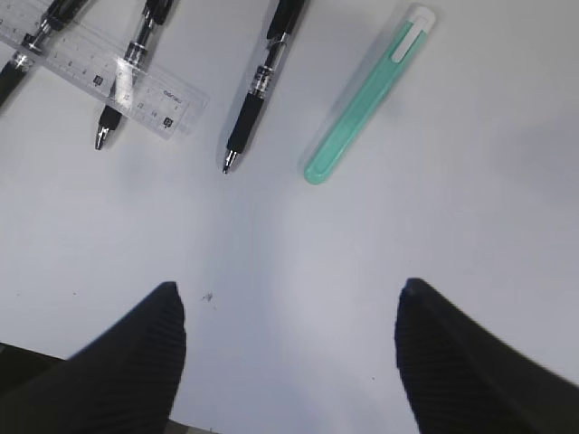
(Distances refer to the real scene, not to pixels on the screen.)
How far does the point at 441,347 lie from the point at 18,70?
0.30 m

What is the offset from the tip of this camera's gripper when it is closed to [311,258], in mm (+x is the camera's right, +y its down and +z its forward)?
(15, 14, 182)

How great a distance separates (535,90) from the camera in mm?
284

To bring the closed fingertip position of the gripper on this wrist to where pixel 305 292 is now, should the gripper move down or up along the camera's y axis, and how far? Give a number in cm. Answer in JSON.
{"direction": "down", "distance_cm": 3.8}

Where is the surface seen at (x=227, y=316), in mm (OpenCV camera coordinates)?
(-44, 81, 310)

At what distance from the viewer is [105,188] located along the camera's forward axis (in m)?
0.30

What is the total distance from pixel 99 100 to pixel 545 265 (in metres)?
0.31

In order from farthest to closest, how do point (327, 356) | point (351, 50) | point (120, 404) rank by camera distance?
point (327, 356), point (351, 50), point (120, 404)

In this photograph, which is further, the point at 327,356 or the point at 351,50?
the point at 327,356

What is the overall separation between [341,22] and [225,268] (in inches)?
7.04

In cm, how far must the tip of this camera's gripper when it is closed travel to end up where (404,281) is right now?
3.2

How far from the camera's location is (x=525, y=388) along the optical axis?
6.9 cm

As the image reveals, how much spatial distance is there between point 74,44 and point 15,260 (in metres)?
0.15

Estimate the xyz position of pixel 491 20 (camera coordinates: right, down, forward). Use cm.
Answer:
(12.5, -11.2, 28.0)

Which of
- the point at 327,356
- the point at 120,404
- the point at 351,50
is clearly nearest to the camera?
the point at 120,404

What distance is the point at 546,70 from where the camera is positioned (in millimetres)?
282

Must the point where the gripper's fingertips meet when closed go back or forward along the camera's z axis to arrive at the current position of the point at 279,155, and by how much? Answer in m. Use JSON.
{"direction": "forward", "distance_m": 0.174}

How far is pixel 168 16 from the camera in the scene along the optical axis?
286mm

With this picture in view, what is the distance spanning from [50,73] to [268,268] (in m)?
0.19

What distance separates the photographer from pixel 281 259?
0.996 ft

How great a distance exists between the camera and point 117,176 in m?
0.30

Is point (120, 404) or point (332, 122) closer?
point (120, 404)

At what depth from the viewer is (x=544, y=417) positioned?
6.1 cm

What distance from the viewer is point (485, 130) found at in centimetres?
28.8

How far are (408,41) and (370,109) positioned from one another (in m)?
0.05

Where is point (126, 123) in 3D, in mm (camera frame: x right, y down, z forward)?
(-109, -51, 296)

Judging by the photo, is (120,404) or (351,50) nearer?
(120,404)
